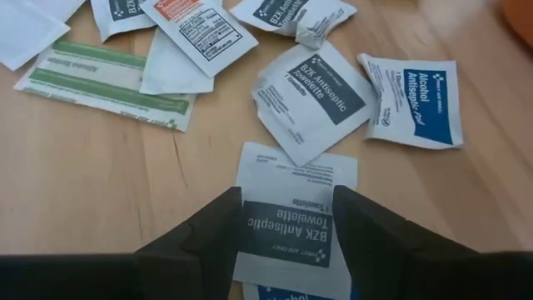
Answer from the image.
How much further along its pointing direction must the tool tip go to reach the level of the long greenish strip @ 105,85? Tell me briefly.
About 3.7 centimeters.
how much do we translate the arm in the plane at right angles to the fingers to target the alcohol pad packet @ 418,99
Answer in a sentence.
Go 6.3 centimeters to the right and 3.4 centimeters up.
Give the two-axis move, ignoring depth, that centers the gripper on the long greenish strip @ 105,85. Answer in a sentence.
I'd say 8.8 centimeters to the left and 4.0 centimeters up.
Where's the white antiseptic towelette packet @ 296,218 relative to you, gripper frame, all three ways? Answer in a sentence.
Head 0.3 centimeters to the right, 0.8 centimeters down and 0.4 centimeters back.
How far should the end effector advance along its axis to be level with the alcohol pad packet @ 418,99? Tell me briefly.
Looks like 3.2 centimeters.
